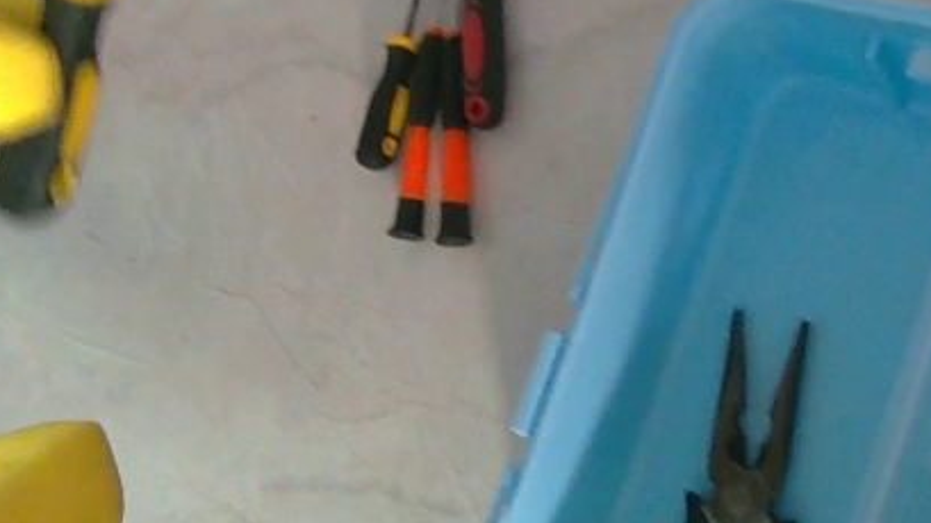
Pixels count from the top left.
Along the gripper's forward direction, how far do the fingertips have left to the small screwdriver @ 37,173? The small screwdriver @ 37,173 is 98 mm ahead.
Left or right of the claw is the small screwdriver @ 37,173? left
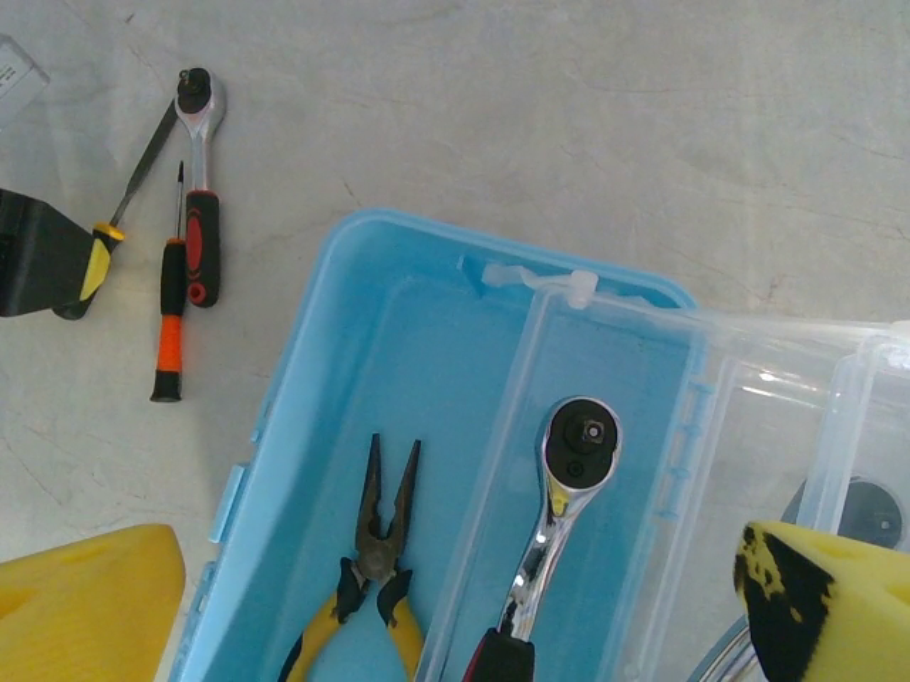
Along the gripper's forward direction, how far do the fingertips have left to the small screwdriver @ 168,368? The small screwdriver @ 168,368 is 202 mm ahead.
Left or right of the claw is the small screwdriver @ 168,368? left
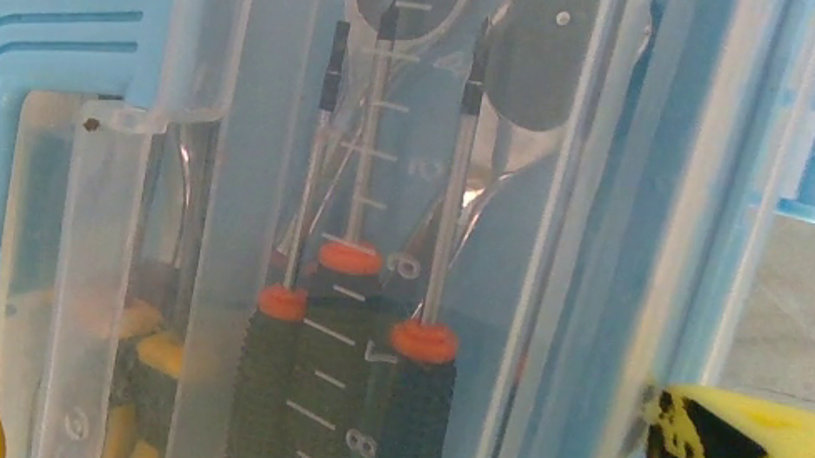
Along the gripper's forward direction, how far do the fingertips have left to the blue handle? The blue handle is 39 mm ahead.
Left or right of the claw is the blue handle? left
